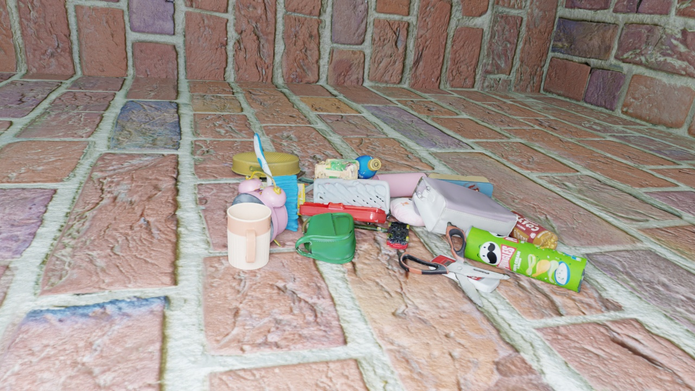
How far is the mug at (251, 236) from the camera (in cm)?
94.3
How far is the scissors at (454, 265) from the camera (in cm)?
97.2
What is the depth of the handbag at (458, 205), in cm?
114.1
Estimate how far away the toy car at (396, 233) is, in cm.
110.6
